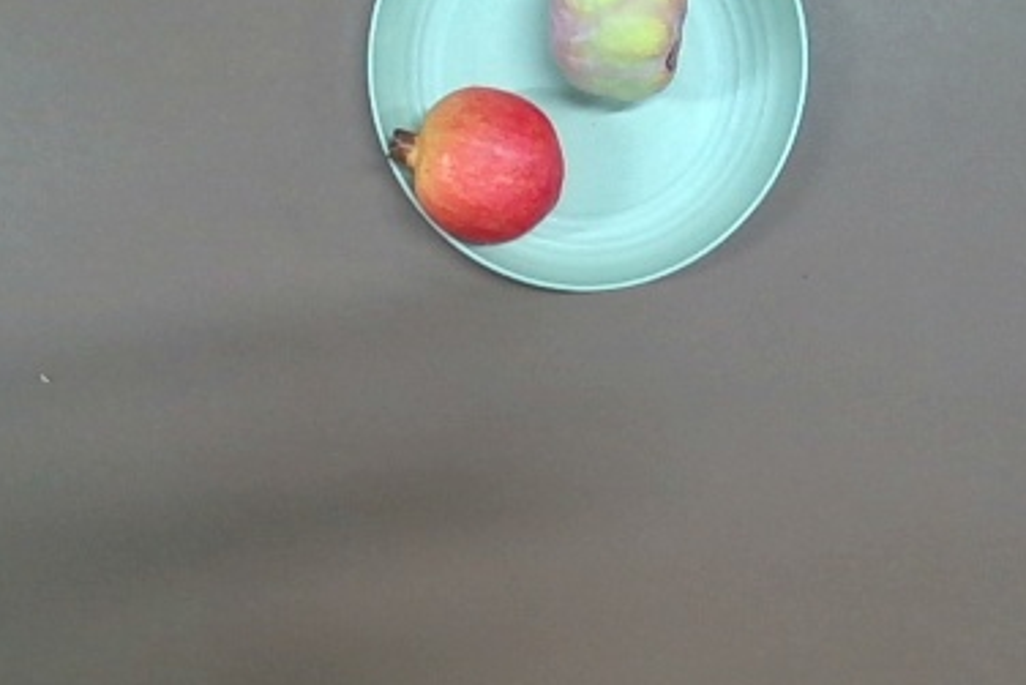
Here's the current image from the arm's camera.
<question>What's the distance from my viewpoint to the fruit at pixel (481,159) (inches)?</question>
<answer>20 in.</answer>
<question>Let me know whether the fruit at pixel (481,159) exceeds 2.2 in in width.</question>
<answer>Yes.</answer>
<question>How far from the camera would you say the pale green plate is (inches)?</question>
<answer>22 in.</answer>
